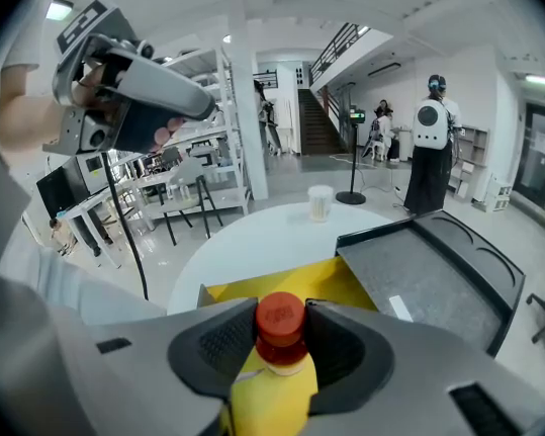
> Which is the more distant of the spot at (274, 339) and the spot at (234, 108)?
the spot at (234, 108)
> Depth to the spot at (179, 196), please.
About 1.37 m.
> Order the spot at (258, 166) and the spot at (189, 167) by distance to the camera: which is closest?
Looks like the spot at (189, 167).
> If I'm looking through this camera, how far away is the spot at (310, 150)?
The depth is 4.10 m.
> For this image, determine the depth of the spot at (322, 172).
2.27 m from the camera.
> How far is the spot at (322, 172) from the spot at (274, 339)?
Best guess: 2.46 m.
